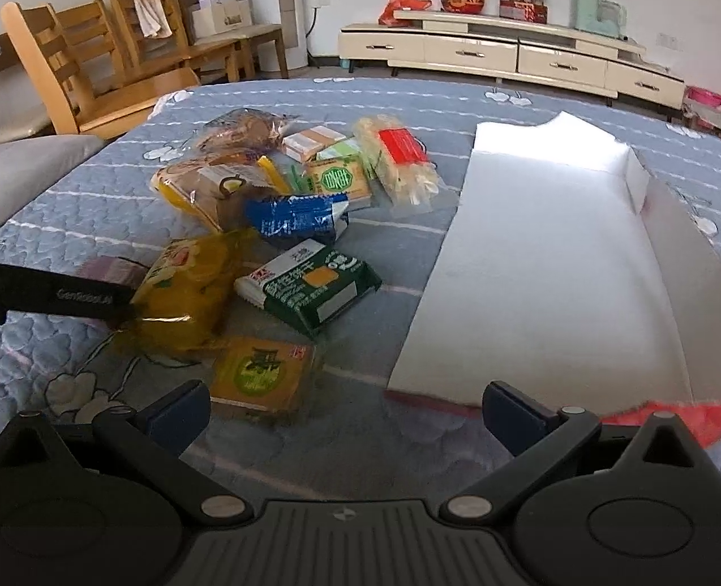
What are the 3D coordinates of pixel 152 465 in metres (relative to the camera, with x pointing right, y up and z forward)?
(-0.037, -0.031, 0.064)

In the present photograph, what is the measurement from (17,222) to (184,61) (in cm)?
158.2

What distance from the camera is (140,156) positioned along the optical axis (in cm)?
41.8

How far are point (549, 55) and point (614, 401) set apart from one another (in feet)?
8.051

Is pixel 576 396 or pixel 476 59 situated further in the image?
pixel 476 59

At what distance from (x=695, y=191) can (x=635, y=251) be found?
0.532 ft

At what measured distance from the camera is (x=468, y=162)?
336 millimetres

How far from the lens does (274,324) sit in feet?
0.726

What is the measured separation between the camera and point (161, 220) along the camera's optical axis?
0.986 feet

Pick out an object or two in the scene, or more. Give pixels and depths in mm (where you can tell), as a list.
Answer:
- purple packet (110, 270)
- orange-yellow packet (262, 375): 188 mm
- cream cabinet (514, 55): 2017 mm
- open white cardboard box (543, 276): 225 mm
- yellow bag (186, 287): 219 mm

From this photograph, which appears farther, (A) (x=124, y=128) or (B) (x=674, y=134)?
(A) (x=124, y=128)

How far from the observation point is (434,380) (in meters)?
0.179

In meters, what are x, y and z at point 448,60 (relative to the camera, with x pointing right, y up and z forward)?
(0.525, 1.392, 2.202)

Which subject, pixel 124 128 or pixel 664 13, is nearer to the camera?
pixel 124 128

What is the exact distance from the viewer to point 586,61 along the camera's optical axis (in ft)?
6.097

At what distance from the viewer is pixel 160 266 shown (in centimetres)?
23.5

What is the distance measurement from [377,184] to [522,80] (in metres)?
2.323

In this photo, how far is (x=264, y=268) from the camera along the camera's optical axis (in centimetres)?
24.0
